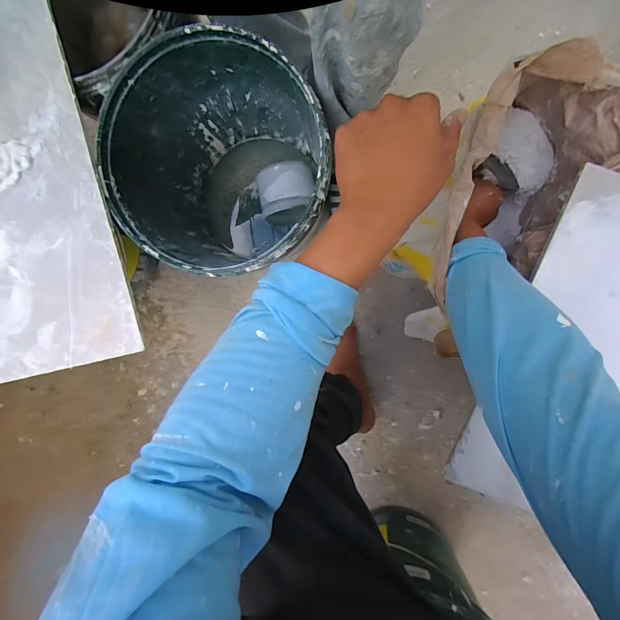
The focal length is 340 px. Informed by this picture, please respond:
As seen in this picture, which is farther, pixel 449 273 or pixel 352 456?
pixel 352 456

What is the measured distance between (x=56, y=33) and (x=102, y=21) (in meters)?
0.287

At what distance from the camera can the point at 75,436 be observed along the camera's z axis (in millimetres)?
859

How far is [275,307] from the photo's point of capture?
0.249m

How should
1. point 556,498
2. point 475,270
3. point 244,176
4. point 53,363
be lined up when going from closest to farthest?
point 556,498 → point 475,270 → point 53,363 → point 244,176

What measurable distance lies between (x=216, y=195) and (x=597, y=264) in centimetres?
69.8

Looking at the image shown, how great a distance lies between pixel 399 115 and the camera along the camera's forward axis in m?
0.254

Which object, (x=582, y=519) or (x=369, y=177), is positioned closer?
(x=582, y=519)

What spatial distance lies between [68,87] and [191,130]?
0.651 feet

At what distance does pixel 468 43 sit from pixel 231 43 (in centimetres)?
55.8

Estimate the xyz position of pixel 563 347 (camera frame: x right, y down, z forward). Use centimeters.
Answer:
(21.2, 3.1, 28.3)

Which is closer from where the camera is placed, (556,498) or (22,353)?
(556,498)

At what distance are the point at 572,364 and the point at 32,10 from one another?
748mm

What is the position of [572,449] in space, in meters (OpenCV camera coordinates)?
(0.168, 0.089, 0.217)

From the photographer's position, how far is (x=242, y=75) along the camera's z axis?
0.511 meters

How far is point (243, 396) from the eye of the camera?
0.762ft

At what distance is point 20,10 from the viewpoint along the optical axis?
1.488ft

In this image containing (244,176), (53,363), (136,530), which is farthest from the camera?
(244,176)

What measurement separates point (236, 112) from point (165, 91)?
148 mm

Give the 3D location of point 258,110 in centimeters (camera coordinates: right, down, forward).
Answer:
(-9.3, -36.1, 61.2)

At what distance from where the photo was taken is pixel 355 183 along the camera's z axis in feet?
0.890

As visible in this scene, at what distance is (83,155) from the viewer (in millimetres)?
449

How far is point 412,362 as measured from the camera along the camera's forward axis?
76.0cm
